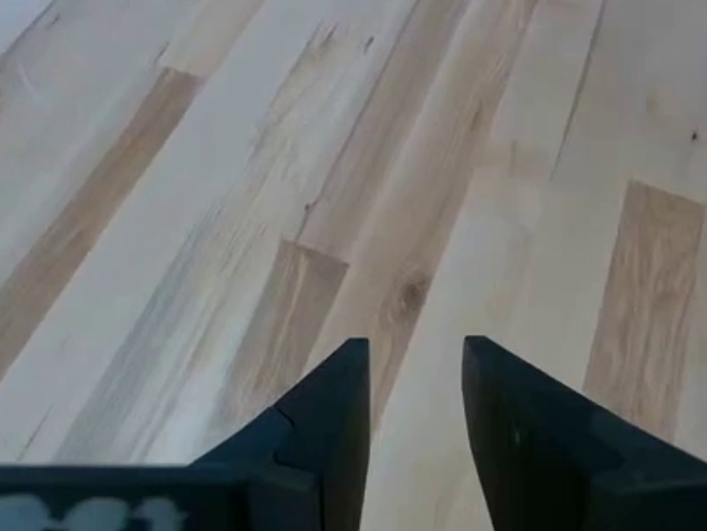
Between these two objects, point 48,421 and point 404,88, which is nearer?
point 48,421

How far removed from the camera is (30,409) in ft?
0.879

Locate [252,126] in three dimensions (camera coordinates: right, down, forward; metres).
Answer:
(-0.061, -0.084, 0.342)

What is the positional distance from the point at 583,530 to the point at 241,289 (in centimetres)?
25.0

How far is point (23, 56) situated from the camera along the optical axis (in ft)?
1.193

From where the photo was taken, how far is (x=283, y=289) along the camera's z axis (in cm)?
29.7

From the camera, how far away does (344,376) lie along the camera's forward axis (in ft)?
0.283

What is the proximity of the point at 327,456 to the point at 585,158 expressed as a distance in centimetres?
32.1

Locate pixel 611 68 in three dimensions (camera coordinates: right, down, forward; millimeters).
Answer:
(172, -131, 369)

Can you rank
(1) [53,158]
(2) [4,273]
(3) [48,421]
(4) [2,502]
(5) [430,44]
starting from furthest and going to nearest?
(5) [430,44], (1) [53,158], (2) [4,273], (3) [48,421], (4) [2,502]

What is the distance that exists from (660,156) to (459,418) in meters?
0.208

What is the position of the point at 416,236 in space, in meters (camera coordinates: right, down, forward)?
(0.035, -0.016, 0.311)

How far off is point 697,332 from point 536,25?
9.05 inches

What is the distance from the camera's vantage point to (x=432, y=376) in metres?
0.277

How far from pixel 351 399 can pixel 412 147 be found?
0.908 ft

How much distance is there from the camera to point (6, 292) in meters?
0.293

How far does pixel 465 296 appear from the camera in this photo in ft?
0.972

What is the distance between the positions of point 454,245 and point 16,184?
0.813 feet

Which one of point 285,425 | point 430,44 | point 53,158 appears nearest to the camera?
point 285,425

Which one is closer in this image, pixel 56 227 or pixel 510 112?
pixel 56 227

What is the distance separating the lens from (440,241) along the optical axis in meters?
0.310

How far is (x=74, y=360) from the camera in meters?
0.278

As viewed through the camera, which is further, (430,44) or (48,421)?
(430,44)
